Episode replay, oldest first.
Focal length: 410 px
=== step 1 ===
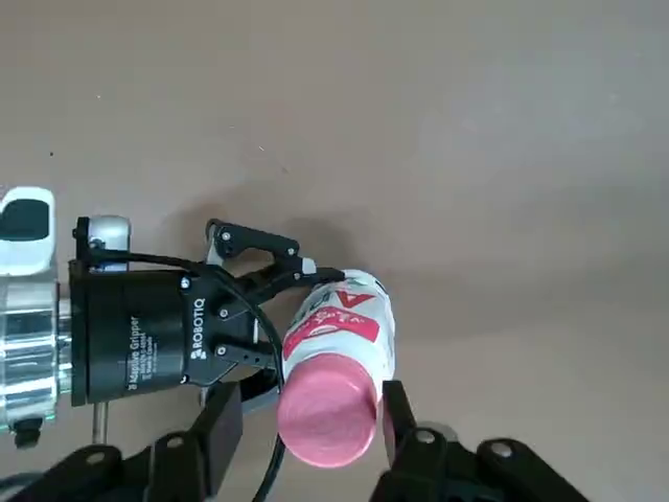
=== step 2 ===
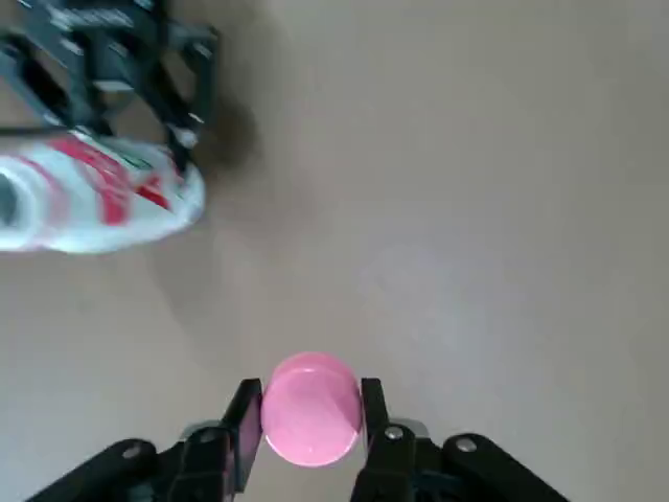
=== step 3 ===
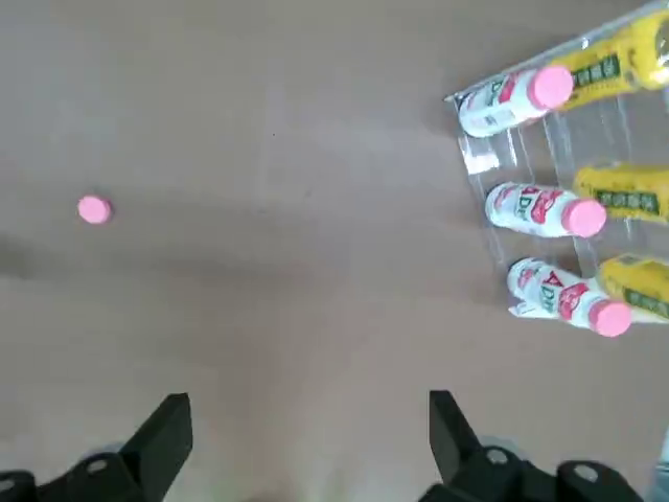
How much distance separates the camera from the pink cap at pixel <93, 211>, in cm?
approx. 58.2 cm
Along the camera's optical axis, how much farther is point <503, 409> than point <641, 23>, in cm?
approx. 34.4 cm
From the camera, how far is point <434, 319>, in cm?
approx. 64.5 cm
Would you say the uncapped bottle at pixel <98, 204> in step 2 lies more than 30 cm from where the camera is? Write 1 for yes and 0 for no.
0
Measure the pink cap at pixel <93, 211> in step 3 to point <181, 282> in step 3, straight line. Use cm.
approx. 16.0 cm
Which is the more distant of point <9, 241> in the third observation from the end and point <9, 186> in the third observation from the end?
point <9, 186> in the third observation from the end
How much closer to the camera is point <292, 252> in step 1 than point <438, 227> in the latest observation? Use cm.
32.7 cm
